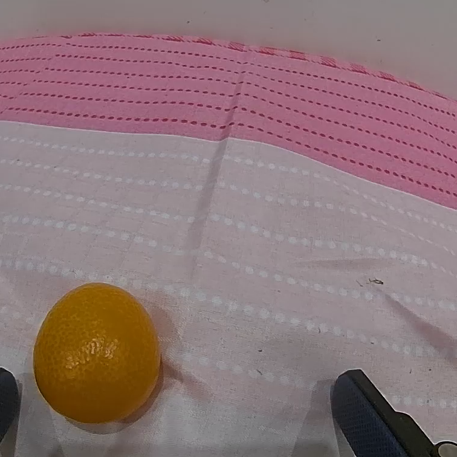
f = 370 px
how wide the loose orange is? Answer: 3.5 cm
